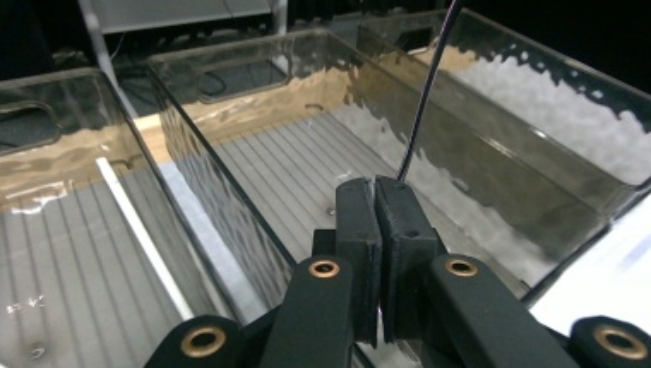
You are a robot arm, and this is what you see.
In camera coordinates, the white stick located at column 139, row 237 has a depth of 0.235 m.
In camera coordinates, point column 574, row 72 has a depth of 0.343 m.
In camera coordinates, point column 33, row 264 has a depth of 0.218 m.
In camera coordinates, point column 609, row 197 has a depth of 0.214 m.
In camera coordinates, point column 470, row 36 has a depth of 0.422 m.
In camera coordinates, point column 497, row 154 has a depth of 0.228 m.
